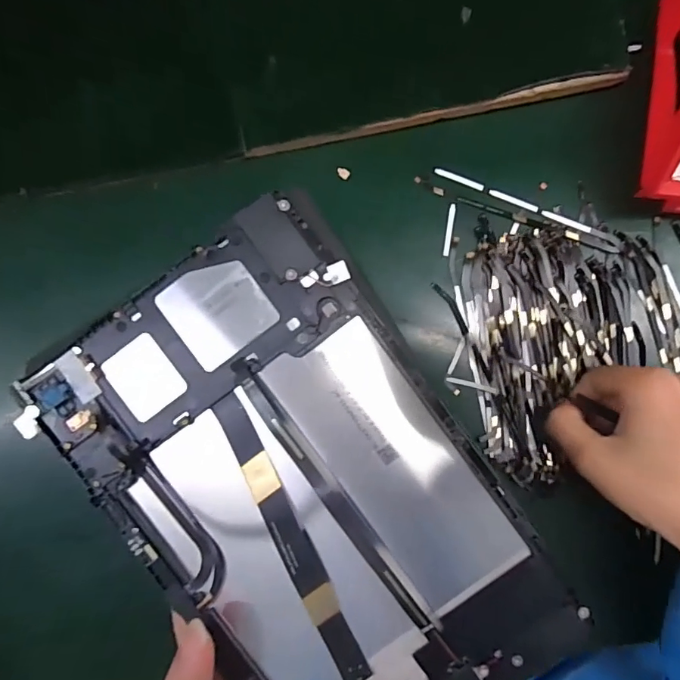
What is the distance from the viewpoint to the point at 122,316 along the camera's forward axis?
22.4 cm

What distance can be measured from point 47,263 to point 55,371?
151mm

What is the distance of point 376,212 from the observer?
0.312 m

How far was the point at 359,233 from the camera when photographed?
0.311 metres

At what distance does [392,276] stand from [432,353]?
0.055 m

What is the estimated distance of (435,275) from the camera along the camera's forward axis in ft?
0.998

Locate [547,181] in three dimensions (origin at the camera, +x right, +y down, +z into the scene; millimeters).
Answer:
(133, -98, 299)

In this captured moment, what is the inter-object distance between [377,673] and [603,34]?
0.371m

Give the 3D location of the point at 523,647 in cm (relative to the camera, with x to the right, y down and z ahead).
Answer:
(8.2, 13.6, 19.5)

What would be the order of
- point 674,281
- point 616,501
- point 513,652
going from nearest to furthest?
point 513,652
point 616,501
point 674,281

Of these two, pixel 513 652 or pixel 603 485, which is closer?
pixel 513 652

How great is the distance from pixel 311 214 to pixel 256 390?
0.081 m

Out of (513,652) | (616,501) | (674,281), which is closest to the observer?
(513,652)

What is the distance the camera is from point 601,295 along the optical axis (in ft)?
0.950

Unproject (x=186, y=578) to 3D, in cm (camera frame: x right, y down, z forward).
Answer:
(-6.7, 10.9, 21.7)

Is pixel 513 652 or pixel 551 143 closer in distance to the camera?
pixel 513 652

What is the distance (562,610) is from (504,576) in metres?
0.028

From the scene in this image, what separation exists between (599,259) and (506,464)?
0.142m

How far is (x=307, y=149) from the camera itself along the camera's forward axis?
12.32 inches

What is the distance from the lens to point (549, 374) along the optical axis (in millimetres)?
286

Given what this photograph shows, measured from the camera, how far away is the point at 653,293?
0.937 feet

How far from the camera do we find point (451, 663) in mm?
199

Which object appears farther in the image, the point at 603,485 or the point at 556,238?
the point at 556,238
